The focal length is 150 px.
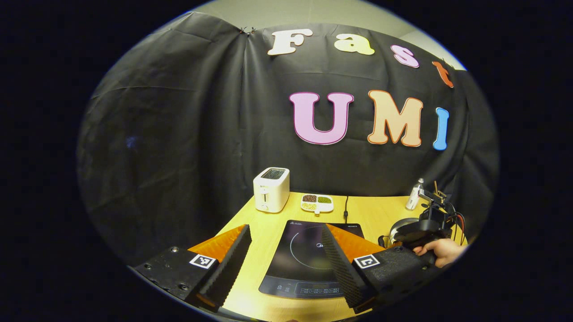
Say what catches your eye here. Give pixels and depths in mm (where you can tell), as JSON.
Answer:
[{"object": "pot", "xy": [399, 225]}, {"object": "white toaster", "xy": [271, 189], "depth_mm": 559}, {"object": "cooktop", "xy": [309, 259], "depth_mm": 306}]

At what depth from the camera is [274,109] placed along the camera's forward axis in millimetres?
756

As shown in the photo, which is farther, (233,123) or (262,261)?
(233,123)

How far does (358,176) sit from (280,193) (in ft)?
1.469

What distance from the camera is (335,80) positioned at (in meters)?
0.600

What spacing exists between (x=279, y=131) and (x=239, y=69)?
1.806 ft

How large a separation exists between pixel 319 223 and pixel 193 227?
0.625 meters

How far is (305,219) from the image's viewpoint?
550 millimetres

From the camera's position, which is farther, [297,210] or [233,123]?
[233,123]

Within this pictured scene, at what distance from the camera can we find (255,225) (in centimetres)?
50.6

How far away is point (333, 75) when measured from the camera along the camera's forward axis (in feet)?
1.945

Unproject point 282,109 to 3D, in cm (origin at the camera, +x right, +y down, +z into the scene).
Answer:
(-2.4, -33.7, 74.5)

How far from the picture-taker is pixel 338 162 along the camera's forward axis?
0.730 meters

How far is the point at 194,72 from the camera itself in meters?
0.421

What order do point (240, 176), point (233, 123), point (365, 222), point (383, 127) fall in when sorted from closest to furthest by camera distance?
point (365, 222) < point (383, 127) < point (233, 123) < point (240, 176)

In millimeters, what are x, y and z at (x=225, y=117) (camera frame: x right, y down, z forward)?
(-353, -301, 735)

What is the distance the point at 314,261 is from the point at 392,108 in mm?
822

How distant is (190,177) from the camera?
0.555m
